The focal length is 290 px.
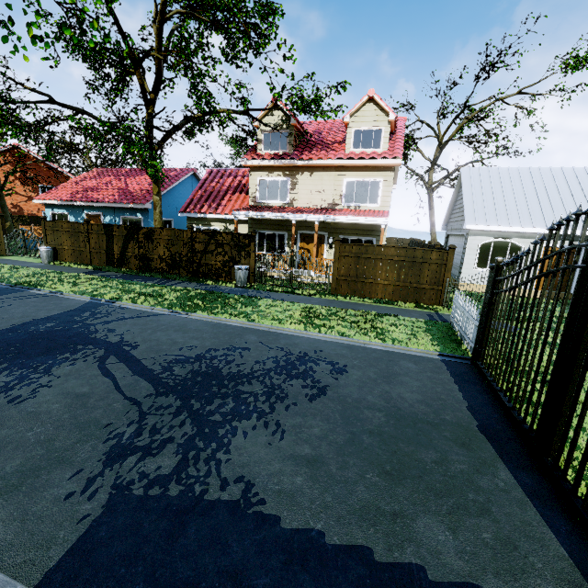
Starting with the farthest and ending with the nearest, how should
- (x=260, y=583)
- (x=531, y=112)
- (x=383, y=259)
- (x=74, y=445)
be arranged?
1. (x=531, y=112)
2. (x=383, y=259)
3. (x=74, y=445)
4. (x=260, y=583)

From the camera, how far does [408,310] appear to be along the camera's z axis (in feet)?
37.5

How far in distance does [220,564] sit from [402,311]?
389 inches

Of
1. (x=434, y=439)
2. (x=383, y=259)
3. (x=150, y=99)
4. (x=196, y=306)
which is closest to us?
(x=434, y=439)

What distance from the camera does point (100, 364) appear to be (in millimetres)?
6078

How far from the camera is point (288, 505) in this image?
324 cm

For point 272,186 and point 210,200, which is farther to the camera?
point 210,200

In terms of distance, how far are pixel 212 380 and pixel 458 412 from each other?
4.51 m

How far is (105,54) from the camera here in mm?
14266

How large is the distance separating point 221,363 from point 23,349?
14.6ft

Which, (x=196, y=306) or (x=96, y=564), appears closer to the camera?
(x=96, y=564)

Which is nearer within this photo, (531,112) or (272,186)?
(272,186)

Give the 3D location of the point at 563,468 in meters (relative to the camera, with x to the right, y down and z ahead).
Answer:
(3.32, 2.15, 3.62)

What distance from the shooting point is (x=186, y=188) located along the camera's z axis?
2406cm

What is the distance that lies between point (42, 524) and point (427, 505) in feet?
13.2

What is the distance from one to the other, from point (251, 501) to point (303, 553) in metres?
0.77

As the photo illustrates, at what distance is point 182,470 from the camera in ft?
11.9

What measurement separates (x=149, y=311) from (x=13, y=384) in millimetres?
4712

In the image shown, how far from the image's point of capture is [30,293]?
11.1m

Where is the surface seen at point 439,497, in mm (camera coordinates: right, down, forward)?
(1711, 2392, 3455)

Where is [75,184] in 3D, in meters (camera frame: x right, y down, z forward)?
(-17.88, -9.00, 24.09)

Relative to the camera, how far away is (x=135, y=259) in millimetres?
15727

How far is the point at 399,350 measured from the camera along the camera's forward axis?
7812mm
